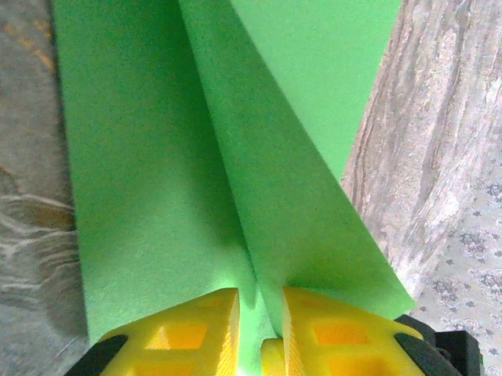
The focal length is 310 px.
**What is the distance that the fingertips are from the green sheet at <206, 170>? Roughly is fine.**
45 millimeters

